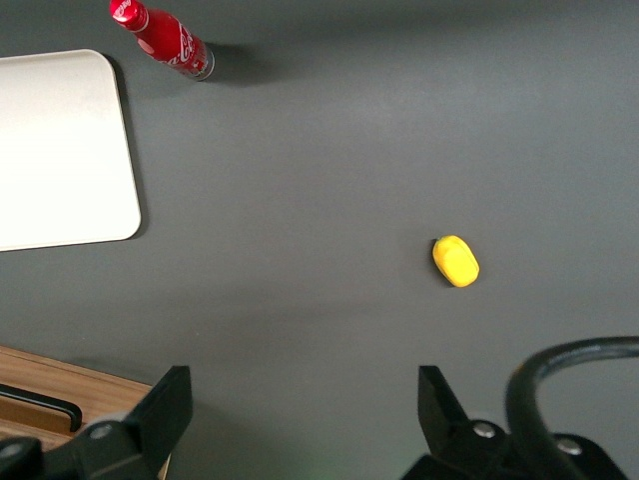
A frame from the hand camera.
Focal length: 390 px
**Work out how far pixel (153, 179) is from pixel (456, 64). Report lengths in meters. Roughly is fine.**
roughly 0.47 m

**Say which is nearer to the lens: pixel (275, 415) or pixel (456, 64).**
pixel (456, 64)

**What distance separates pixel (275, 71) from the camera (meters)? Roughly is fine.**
roughly 0.54 m

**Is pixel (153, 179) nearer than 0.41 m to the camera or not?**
no

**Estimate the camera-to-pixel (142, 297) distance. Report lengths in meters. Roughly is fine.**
roughly 0.60 m

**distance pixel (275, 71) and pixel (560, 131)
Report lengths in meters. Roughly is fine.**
roughly 0.42 m

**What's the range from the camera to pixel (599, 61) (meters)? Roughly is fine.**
roughly 0.53 m

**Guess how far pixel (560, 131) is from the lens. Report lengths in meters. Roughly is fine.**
roughly 0.55 m

